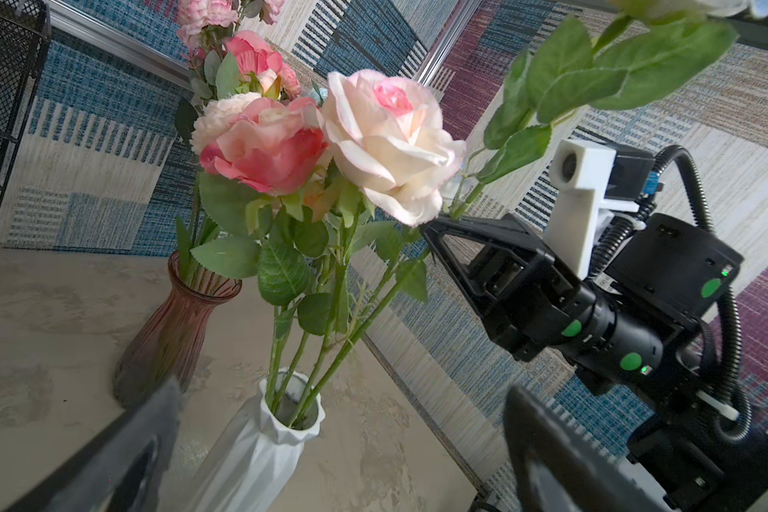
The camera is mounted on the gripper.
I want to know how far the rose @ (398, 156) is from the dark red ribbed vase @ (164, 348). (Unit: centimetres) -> About 43.4 cm.
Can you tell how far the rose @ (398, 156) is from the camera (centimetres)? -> About 14.9 cm.
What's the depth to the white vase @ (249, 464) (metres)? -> About 0.298 m.
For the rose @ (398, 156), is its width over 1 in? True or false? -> True.
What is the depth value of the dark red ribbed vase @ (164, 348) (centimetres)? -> About 44.0 cm.
